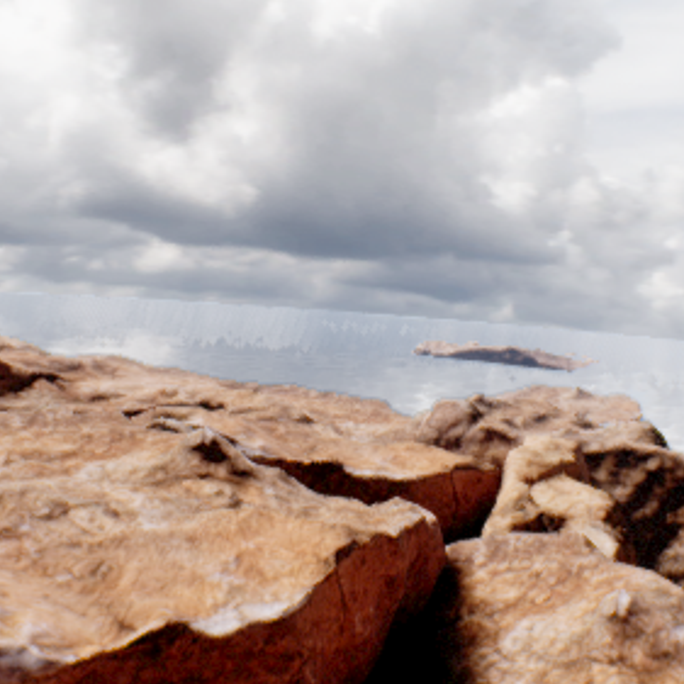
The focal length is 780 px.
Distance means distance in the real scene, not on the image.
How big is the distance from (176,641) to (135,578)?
525cm

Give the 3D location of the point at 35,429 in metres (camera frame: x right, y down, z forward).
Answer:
(-21.62, 5.76, 56.62)

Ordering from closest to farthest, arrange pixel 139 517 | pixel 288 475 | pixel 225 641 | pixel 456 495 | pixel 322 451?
pixel 225 641 → pixel 139 517 → pixel 288 475 → pixel 456 495 → pixel 322 451

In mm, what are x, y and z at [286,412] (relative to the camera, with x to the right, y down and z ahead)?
(-5341, 6133, 76026)

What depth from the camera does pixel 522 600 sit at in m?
49.0

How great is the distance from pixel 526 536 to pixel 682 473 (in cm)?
2645

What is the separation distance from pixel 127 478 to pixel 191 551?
611 inches

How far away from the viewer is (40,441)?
180 ft

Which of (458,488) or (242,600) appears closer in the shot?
(242,600)

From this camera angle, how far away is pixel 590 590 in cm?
4766

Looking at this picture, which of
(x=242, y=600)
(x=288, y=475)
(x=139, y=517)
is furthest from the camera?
(x=288, y=475)

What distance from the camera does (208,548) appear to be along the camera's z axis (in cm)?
3707

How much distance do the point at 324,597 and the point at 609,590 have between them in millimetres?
20185

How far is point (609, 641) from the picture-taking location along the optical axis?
42136mm

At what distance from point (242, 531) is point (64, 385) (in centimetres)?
4663

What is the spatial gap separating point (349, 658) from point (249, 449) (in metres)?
25.4

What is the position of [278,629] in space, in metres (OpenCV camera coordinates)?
(-2.42, 10.50, 31.93)

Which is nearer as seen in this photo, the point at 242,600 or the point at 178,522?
the point at 242,600

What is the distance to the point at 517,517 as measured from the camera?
6176 cm

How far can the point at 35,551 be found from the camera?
116ft

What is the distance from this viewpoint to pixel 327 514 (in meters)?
49.3

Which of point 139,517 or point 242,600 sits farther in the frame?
point 139,517

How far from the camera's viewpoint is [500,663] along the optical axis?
44364mm
